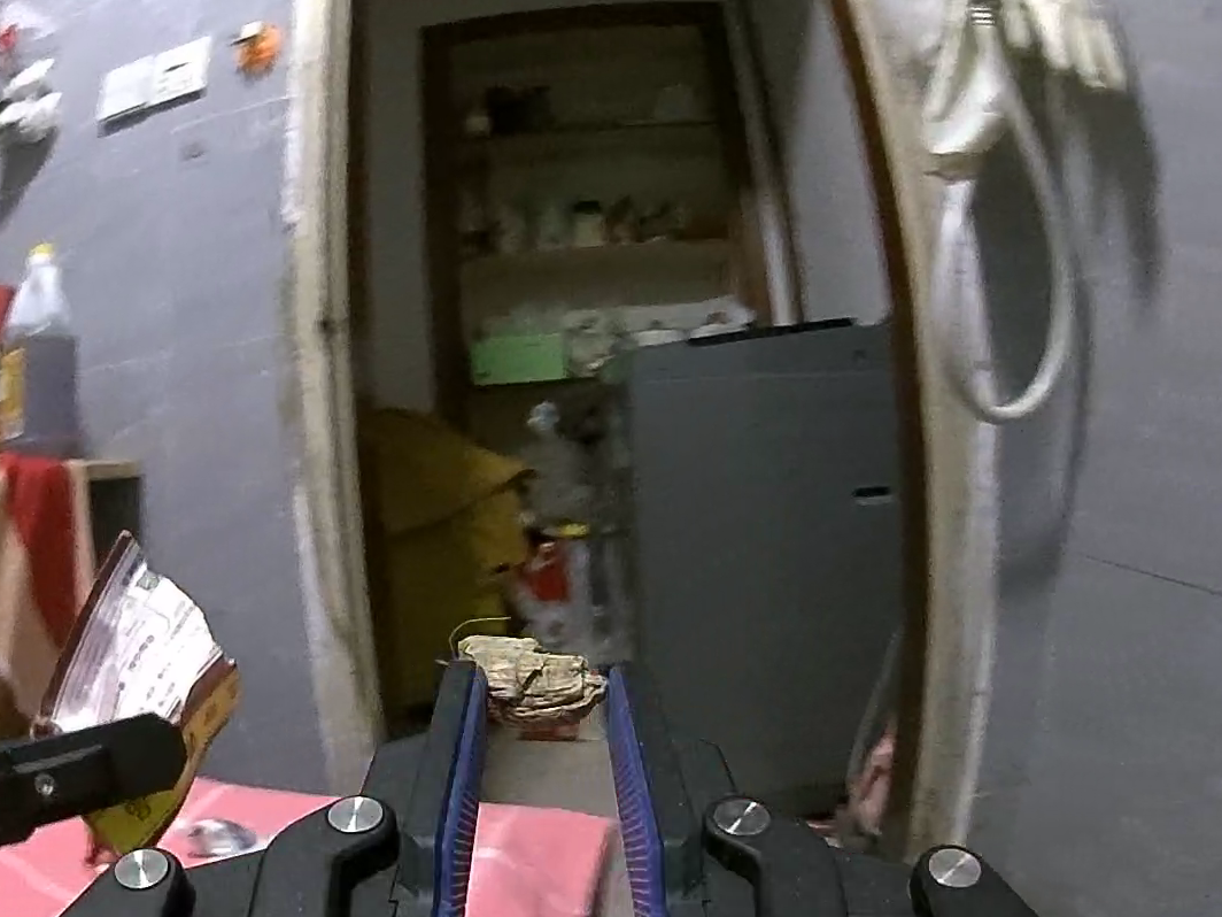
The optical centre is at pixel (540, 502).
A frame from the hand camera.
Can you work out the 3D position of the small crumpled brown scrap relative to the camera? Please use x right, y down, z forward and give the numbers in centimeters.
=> (0.1, 3.4, 12.5)
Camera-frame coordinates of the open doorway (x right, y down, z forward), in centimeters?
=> (15.7, -54.0, 196.4)
